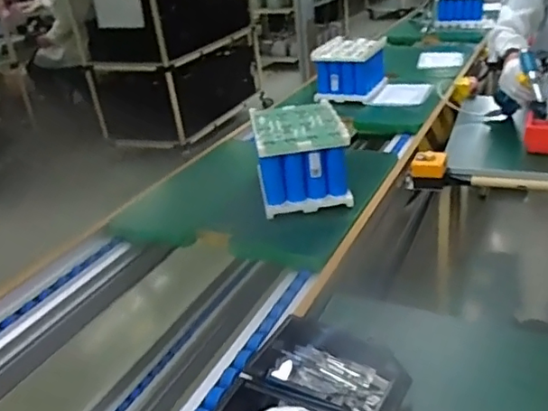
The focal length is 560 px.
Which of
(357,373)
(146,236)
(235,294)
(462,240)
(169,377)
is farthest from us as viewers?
(462,240)

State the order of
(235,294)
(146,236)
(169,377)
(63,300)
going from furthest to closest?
(235,294) > (169,377) > (146,236) > (63,300)

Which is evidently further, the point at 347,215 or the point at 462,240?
the point at 462,240

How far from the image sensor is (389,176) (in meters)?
1.229

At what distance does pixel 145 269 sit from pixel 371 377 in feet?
1.967

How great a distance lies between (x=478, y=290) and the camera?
5.545 ft

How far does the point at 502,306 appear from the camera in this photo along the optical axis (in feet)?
5.321

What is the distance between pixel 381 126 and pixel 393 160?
0.424 meters

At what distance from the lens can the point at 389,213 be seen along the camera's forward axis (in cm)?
121.5

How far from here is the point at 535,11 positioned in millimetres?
1605

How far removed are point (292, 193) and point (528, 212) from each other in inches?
37.45

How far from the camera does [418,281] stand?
5.046 feet

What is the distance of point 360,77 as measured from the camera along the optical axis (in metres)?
1.648

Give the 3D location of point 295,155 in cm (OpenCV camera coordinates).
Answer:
(4.3, -9.4, 104.6)

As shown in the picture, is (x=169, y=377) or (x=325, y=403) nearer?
(x=325, y=403)

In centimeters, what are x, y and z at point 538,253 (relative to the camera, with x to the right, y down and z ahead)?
(79.5, 14.4, 160.8)

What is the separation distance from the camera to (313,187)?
1079 millimetres

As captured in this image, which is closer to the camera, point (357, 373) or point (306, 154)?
point (357, 373)

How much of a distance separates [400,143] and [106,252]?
0.759 m

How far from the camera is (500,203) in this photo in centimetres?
175.0

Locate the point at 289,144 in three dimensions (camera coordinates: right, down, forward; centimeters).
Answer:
(3.1, -11.4, 104.3)

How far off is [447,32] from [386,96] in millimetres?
1049

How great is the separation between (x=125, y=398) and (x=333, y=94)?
1007 mm
